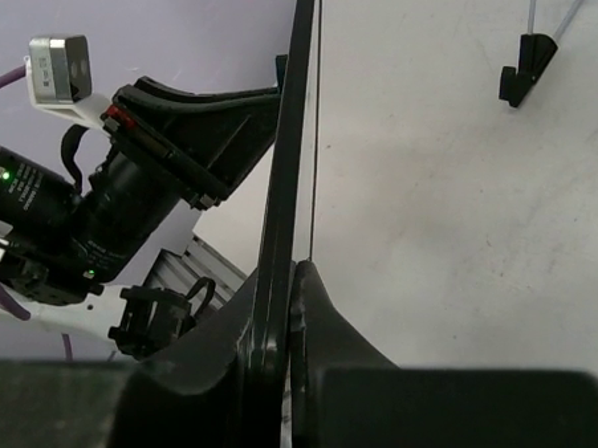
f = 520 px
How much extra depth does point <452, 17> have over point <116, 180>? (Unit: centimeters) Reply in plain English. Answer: By about 26.0 cm.
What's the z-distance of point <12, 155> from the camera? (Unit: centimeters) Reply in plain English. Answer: I'd estimate 35.2 cm.
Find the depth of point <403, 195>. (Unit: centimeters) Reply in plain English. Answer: The depth is 55.9 cm.
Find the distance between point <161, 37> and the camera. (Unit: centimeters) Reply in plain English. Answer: Maybe 85.1 cm.
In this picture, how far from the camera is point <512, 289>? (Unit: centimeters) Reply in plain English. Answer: Point <512, 289> sits about 42.1 cm away.
